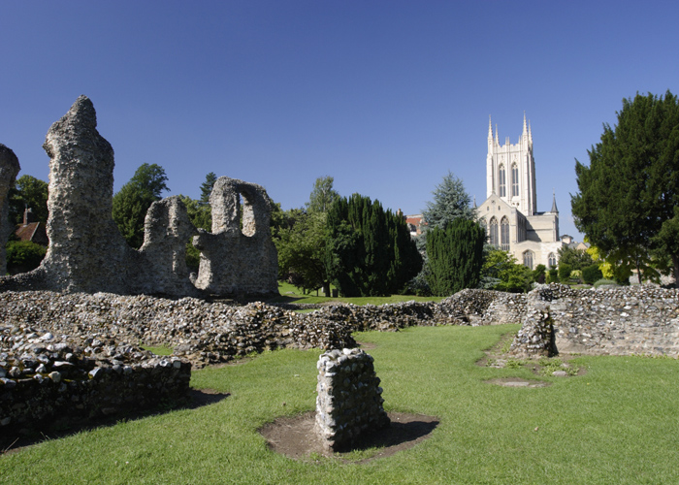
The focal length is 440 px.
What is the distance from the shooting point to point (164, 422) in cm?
524

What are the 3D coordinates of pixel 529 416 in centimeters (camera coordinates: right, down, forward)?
(232, 213, 542)

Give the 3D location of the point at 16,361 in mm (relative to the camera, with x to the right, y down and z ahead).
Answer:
(-3603, 1323, 4930)

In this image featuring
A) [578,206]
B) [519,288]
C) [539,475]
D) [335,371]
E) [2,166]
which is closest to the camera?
[539,475]

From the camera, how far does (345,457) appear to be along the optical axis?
438cm

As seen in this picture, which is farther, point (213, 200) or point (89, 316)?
point (213, 200)

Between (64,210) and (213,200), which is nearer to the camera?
(64,210)

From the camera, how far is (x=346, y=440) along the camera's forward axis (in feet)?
15.1

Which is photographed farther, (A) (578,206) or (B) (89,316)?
(A) (578,206)

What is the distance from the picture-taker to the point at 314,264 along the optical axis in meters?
35.2

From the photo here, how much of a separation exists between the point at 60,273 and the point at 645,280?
1312 inches

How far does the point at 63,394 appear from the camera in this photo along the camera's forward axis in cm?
505

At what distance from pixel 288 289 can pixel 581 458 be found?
4529cm

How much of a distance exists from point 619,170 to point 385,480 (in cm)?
2524

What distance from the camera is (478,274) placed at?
29234mm

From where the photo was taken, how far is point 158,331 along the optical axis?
12055mm

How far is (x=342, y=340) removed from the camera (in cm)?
1084

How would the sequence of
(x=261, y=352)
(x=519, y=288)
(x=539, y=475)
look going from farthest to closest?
(x=519, y=288), (x=261, y=352), (x=539, y=475)

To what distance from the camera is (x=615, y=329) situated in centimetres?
927

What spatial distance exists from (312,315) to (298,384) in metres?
4.64

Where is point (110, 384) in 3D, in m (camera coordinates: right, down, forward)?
(-2.82, 1.75, 5.44)

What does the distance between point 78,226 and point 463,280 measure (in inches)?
856

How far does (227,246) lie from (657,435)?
23836mm
